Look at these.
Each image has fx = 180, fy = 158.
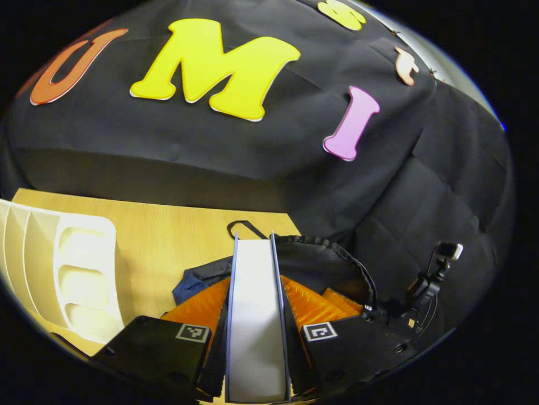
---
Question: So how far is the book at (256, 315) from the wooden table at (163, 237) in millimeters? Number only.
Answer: 425

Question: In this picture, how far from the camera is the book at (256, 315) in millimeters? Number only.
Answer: 90

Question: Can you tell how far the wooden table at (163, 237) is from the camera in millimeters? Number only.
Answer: 411

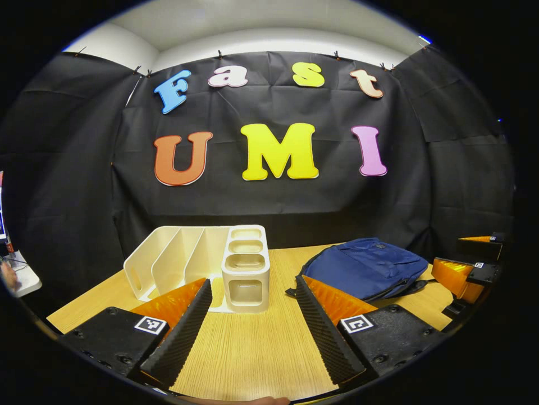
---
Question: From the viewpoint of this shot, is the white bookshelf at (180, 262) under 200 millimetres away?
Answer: nope

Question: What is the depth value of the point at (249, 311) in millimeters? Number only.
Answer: 333

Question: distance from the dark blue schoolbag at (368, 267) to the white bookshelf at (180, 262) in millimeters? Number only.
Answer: 559

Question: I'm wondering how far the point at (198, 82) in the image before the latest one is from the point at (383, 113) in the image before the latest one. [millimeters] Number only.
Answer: 621

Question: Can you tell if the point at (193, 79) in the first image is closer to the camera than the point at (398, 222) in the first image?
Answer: yep

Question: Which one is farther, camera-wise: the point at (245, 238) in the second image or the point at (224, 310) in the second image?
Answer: point at (245, 238) in the second image

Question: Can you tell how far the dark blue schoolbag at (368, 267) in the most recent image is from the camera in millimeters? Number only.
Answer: 431

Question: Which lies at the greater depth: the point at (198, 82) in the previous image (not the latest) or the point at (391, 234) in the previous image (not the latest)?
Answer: point at (391, 234) in the previous image (not the latest)

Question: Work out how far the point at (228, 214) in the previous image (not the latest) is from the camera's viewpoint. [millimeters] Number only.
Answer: 613

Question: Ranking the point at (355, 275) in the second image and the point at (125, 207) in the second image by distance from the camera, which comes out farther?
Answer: point at (125, 207) in the second image

